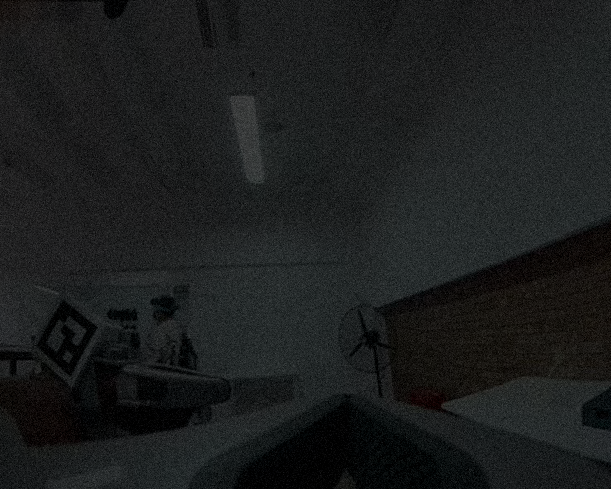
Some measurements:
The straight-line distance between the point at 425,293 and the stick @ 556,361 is 1.4 metres.
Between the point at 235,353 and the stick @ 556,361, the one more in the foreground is the stick @ 556,361.
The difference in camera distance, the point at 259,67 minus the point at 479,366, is 0.7 metres.
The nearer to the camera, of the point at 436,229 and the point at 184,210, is the point at 436,229.
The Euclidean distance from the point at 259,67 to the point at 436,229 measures 2.1 metres.
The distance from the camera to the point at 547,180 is 0.8 metres.
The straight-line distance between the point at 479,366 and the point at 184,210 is 4.2 metres.
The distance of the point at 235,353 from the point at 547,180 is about 3.5 metres.
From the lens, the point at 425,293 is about 2.2 metres away.
